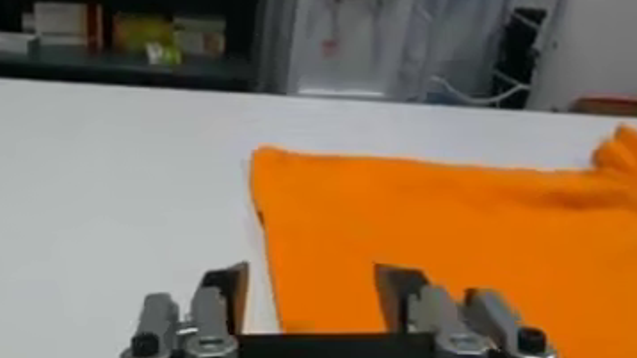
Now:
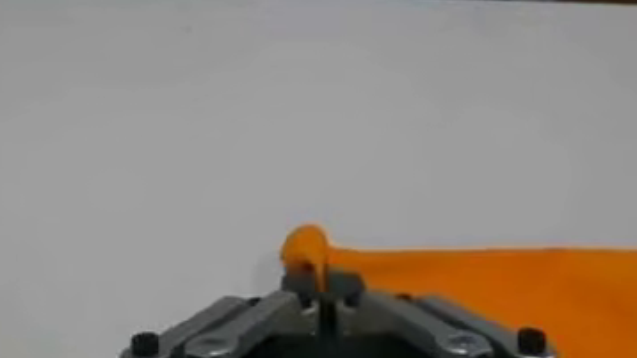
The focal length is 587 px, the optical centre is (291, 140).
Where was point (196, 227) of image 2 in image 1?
[258, 251]
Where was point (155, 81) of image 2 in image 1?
[226, 157]
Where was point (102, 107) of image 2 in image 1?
[191, 173]
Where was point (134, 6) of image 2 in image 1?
[208, 104]
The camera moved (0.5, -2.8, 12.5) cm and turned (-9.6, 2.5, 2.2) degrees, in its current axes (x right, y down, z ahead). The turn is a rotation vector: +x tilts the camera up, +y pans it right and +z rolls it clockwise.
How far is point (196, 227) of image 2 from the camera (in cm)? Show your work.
Match in image 1: (258, 251)
Lens distortion: small
Corrected for the turn = (258, 251) rotated by (9.6, -2.5, -2.2) degrees = (235, 153)
Parallax in y = 153 - 227 = -74 px
Pixels from centre = 153 - 140 = 13 px
Depth = (focal length × move down - pixels from centre × move ahead) / parallax = (587 × (-2.8) - 13 × 12.5) / (-74) = (-1643.6 - 162.5) / (-74) = -1806.1 / (-74) = 24.4 cm
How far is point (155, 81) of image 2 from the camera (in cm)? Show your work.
Match in image 1: (226, 157)
Lens distortion: small
Corrected for the turn = (226, 157) rotated by (9.6, -2.5, -2.2) degrees = (198, 61)
Parallax in x = 198 - 155 = 43 px
Pixels from centre = 198 - 291 = -93 px
Depth = (focal length × move right - pixels from centre × move ahead) / parallax = (587 × 0.5 - (-93) × 12.5) / 43 = (293.5 - (-1162.5)) / 43 = 1456 / 43 = 33.9 cm
